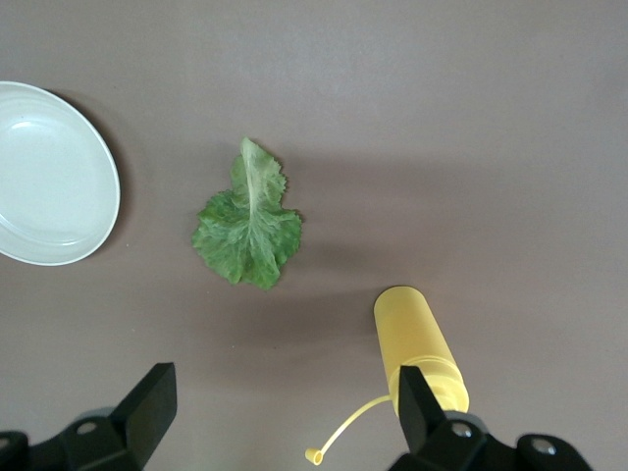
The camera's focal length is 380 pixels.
### In a mirrored copy of the camera image, which side of the yellow squeeze bottle at (408, 333) would the leaf appear on: left or right?
right

### After a horizontal flip of the picture, which one should I tell a viewer is the rightmost, the yellow squeeze bottle at (408, 333) or the leaf?
the leaf

### Suppose the lens faces north horizontally: is the cream-white plate at (60, 183) more to the east or west of the image centre?
west

